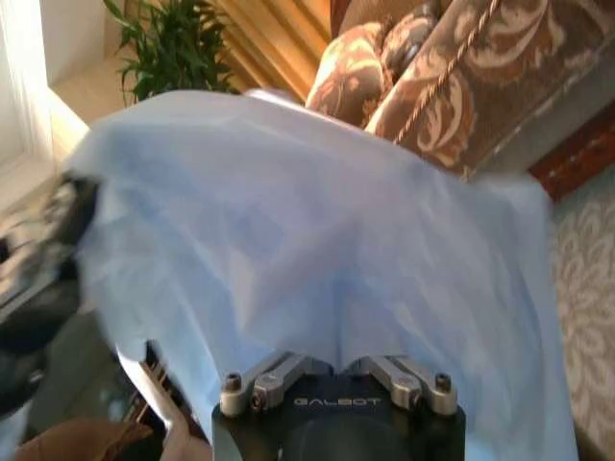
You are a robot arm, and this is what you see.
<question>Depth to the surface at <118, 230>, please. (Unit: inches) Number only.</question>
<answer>7.8</answer>
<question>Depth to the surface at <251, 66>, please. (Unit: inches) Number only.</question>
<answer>103.6</answer>
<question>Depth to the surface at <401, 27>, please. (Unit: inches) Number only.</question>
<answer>48.4</answer>
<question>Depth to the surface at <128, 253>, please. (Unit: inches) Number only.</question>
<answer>7.9</answer>
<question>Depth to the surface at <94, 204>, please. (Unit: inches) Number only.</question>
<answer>7.4</answer>
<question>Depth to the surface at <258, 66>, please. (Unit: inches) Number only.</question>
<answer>103.1</answer>
